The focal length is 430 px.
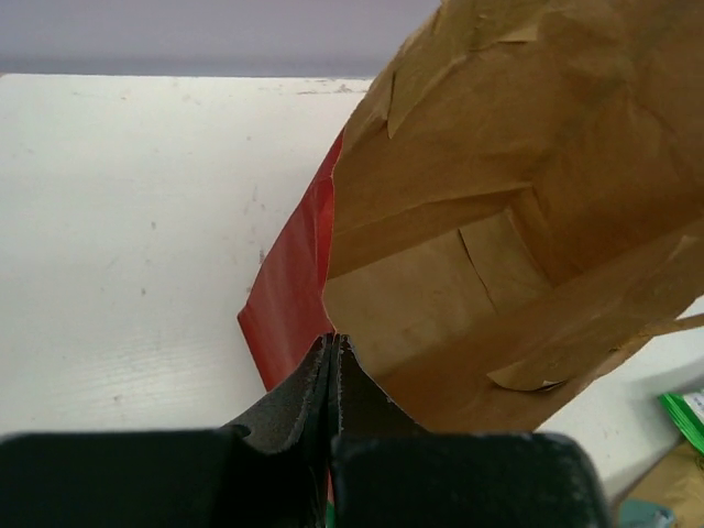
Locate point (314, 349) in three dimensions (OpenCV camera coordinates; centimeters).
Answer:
(-1.3, 2.4, 12.6)

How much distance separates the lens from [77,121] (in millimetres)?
396

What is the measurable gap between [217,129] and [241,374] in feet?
0.79

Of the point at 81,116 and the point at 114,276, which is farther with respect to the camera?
the point at 81,116

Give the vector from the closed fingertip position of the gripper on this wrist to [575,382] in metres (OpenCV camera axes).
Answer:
(0.114, 0.032, 0.060)

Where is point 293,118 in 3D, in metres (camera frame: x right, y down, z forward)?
(-0.070, -0.158, 0.451)

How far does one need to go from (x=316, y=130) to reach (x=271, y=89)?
65 millimetres

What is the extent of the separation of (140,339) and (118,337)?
0.02m

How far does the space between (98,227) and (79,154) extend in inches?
2.88

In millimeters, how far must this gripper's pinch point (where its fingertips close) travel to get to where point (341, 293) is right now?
218

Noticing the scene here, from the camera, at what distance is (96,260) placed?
369 mm

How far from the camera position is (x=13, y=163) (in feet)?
1.22

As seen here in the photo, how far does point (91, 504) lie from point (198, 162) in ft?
1.40

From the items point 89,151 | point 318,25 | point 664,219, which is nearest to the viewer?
point 664,219

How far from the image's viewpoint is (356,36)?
45.2cm

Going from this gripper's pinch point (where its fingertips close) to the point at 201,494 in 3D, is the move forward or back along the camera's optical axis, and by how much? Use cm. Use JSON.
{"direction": "back", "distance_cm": 11.8}

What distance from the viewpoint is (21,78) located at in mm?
394

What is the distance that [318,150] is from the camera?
449mm

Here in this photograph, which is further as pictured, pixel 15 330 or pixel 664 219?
pixel 15 330

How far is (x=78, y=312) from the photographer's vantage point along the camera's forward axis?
0.35 m

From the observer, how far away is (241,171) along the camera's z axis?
423mm

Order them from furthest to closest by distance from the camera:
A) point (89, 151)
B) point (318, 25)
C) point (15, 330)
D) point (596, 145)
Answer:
point (318, 25), point (89, 151), point (15, 330), point (596, 145)

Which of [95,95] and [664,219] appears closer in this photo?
[664,219]

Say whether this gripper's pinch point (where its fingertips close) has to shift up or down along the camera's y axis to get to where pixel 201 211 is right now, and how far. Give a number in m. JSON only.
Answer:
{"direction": "up", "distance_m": 0.077}

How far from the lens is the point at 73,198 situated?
37.7 cm

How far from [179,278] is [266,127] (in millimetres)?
178

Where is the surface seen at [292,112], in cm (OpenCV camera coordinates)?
(-7.1, -16.4, 45.3)
